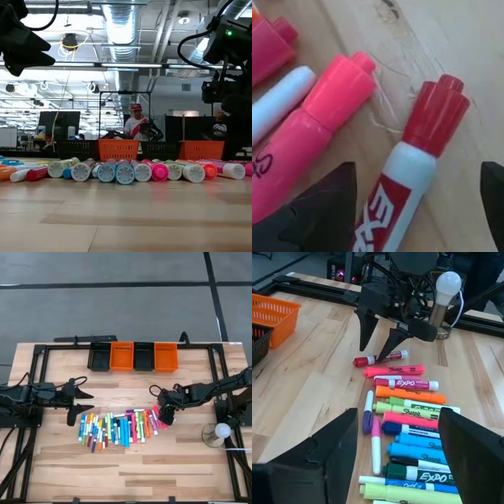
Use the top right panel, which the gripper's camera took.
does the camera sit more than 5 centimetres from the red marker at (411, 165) yep
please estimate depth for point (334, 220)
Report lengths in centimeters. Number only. 7.8
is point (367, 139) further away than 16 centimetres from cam nope
